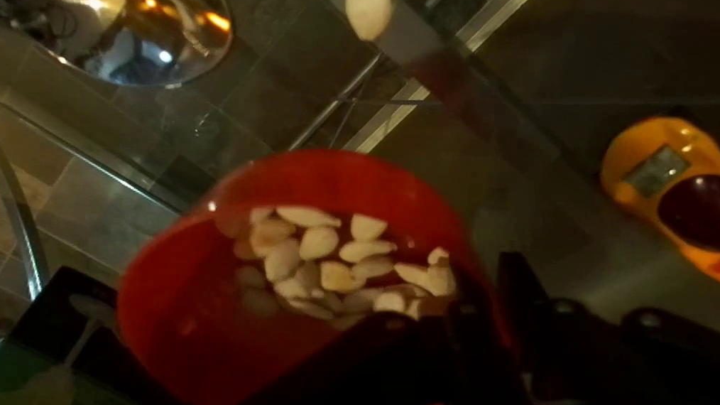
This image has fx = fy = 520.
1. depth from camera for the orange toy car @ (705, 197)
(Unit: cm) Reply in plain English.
Seen from the camera, the orange toy car @ (705, 197) lies at a depth of 14.8cm.
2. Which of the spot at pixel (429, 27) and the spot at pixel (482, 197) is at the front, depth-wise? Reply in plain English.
In the depth comparison of the spot at pixel (429, 27) and the spot at pixel (482, 197), the closer one is the spot at pixel (429, 27).
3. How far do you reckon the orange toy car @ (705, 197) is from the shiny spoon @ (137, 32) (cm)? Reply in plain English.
The shiny spoon @ (137, 32) lies at a distance from the orange toy car @ (705, 197) of about 16.1cm.
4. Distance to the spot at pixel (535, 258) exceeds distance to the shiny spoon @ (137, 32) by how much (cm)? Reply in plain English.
Relative to the shiny spoon @ (137, 32), the spot at pixel (535, 258) is further back by 7.2cm.
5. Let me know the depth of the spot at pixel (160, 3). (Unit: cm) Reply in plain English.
In this image, the depth of the spot at pixel (160, 3) is roughly 12.8cm.
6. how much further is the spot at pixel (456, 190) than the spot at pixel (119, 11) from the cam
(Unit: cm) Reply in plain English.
Along the optical axis, the spot at pixel (456, 190) lies beyond the spot at pixel (119, 11) by 5.7cm.
